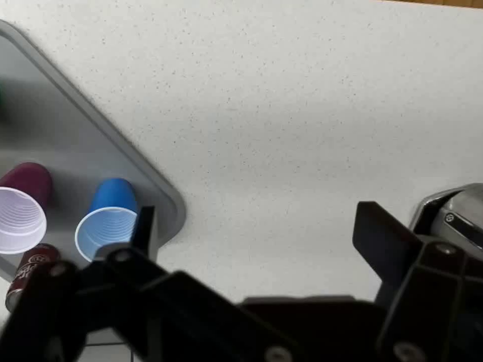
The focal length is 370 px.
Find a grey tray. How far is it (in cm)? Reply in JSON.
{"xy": [46, 128], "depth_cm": 51.4}
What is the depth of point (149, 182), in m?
0.570
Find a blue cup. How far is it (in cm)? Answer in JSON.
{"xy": [106, 227], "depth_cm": 50.9}
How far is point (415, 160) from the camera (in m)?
0.617
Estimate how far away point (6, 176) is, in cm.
47.6
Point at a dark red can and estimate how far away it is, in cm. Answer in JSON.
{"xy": [50, 253], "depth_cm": 57.8}
